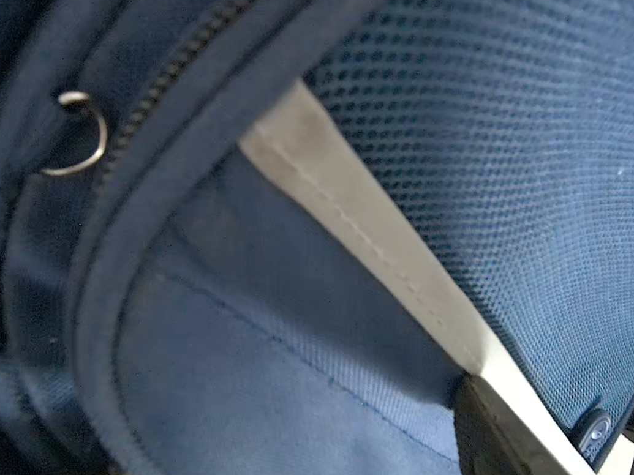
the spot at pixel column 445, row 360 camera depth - 3.9 inches
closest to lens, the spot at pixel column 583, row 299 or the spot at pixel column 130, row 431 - the spot at pixel column 130, row 431
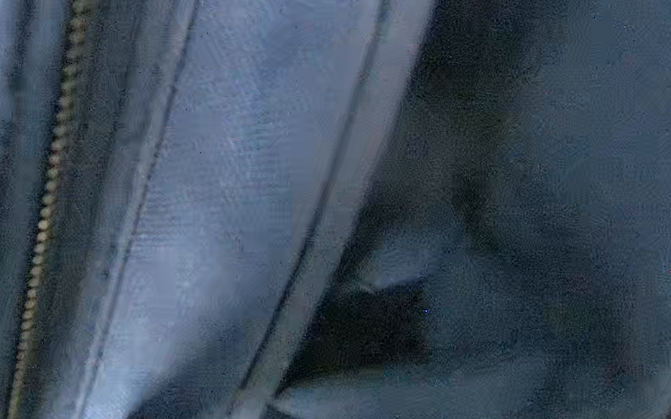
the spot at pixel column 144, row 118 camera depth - 2.8 inches
